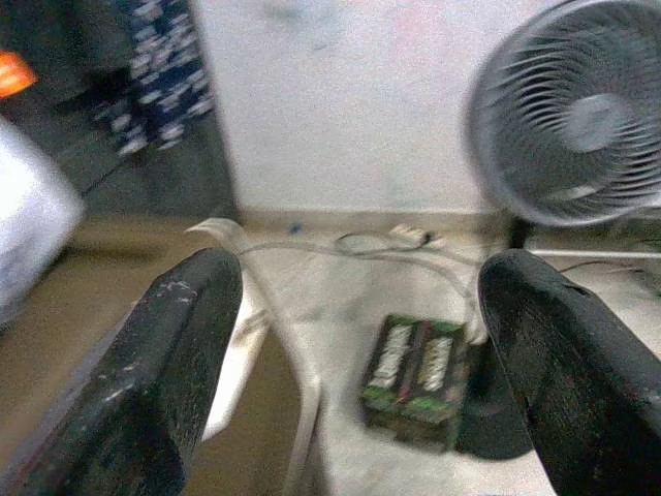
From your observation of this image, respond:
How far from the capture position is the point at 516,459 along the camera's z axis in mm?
832

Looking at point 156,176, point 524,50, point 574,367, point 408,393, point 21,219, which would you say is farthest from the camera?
point 156,176

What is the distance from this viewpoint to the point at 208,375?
79mm

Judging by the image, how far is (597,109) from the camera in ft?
1.541

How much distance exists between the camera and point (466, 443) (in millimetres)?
855

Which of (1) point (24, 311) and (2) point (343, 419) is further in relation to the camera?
(2) point (343, 419)

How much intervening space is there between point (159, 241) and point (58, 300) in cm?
7.5

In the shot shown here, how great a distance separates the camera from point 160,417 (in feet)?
0.196

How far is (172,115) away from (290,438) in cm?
73.1

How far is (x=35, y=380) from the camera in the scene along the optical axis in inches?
9.11

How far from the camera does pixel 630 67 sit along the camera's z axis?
461mm

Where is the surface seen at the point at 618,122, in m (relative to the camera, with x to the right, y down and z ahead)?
(0.323, -0.142, 0.475)

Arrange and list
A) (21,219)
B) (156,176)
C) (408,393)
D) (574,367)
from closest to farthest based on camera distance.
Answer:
(574,367) → (21,219) → (408,393) → (156,176)

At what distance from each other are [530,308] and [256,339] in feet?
0.859

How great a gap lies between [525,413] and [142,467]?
0.070 metres

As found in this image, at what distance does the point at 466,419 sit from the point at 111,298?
32.22 inches

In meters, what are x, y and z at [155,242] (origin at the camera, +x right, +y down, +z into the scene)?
(-0.128, -0.004, 0.304)

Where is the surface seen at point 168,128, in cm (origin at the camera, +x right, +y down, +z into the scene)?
(-33.2, -24.1, 85.2)

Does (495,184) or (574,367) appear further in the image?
(495,184)

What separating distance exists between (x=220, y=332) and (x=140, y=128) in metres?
0.895

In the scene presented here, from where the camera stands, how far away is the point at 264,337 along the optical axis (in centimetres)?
32.9

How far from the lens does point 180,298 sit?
0.069 m
